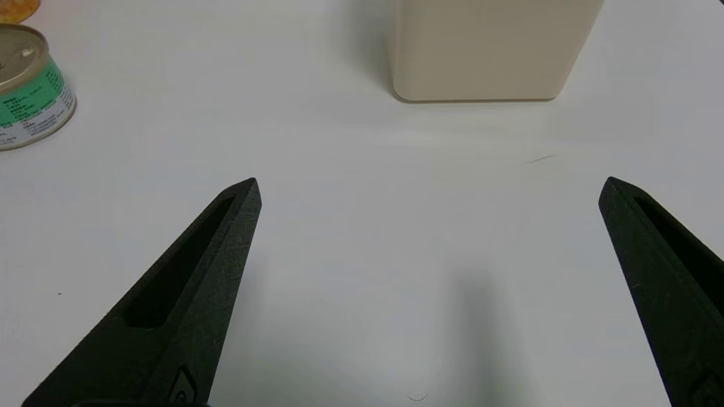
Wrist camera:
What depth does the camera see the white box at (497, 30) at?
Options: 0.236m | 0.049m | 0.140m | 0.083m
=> 0.236m
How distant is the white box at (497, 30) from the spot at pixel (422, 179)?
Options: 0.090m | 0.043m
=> 0.090m
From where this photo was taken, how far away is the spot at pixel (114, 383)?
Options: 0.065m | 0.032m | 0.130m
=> 0.065m
